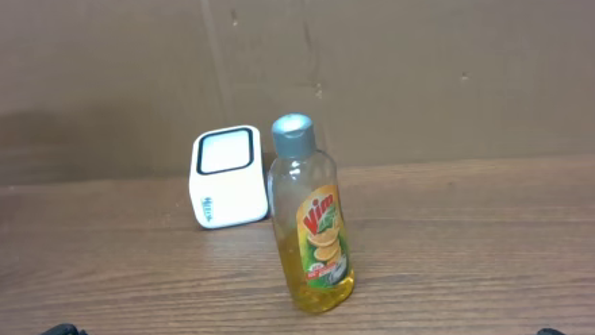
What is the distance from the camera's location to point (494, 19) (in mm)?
511

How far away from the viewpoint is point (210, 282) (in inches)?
17.14

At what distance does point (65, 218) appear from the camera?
0.656 meters

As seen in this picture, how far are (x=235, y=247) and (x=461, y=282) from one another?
24.3cm

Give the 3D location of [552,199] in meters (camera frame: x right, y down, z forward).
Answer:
(0.277, 0.034, 0.460)

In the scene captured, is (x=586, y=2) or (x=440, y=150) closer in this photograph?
(x=586, y=2)

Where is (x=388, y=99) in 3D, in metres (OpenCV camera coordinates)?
(0.122, -0.090, 0.584)

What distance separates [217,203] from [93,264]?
157mm

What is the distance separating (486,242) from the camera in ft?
1.350

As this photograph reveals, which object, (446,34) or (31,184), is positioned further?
(31,184)

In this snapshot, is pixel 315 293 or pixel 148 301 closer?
pixel 315 293

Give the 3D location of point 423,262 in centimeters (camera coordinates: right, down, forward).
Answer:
(11.9, 8.9, 40.1)

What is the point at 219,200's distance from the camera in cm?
52.4

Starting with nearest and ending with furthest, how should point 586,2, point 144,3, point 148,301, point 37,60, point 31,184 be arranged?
point 148,301, point 586,2, point 144,3, point 37,60, point 31,184

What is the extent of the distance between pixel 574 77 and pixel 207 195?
458 millimetres

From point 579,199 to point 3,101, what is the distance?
884 millimetres

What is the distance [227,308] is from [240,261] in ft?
0.240

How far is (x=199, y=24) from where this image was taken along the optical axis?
0.621m

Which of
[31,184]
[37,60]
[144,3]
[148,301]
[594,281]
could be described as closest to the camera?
[594,281]

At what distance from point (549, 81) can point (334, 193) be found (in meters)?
0.352

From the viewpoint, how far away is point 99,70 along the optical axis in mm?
698

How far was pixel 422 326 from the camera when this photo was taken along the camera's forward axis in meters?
0.330

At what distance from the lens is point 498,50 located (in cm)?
52.3
